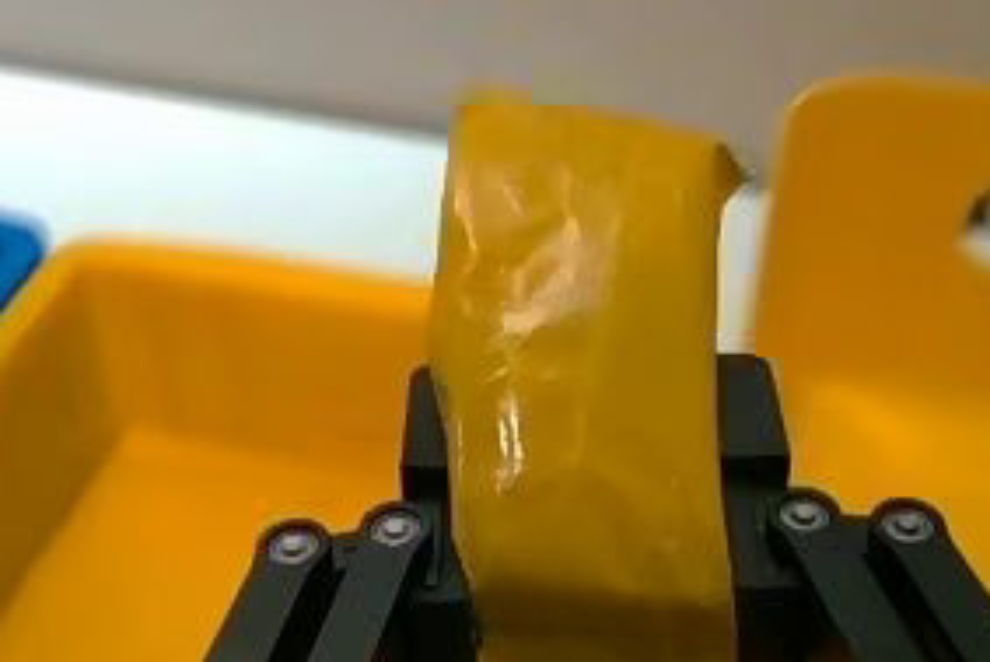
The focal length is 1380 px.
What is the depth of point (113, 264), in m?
0.390
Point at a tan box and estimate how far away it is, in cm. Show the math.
Location: (585, 274)
Edge pixels: (434, 397), (714, 399)
Apparent span = √((714 − 434)² + (399 − 397)²) = 280 px
Physical span ≈ 3.1 cm
Depth = focal length × physical span ÷ apparent span = 1380 × 3.1 ÷ 280 = 15.3 cm
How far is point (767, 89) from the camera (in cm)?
53.5
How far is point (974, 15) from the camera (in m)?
0.493
